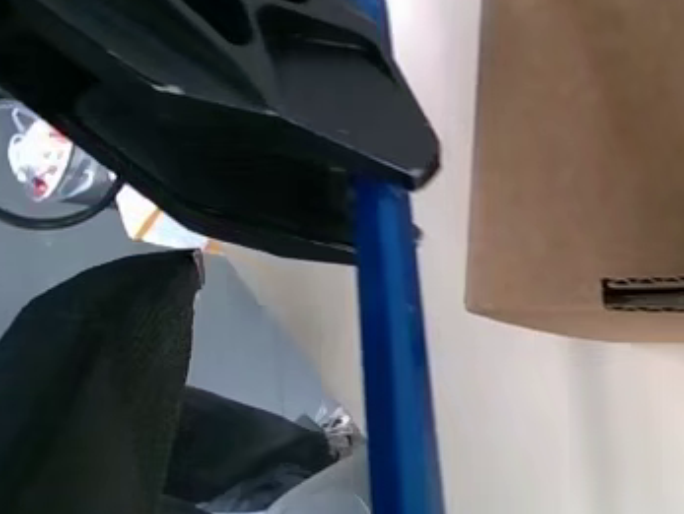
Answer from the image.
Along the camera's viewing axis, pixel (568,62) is 5 inches out.
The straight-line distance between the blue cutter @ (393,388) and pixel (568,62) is 3 inches.
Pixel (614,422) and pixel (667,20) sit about 5 inches from each other.
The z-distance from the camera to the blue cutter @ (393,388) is 4 inches.
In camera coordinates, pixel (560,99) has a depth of 5 inches.
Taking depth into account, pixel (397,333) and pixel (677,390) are 5 inches apart.
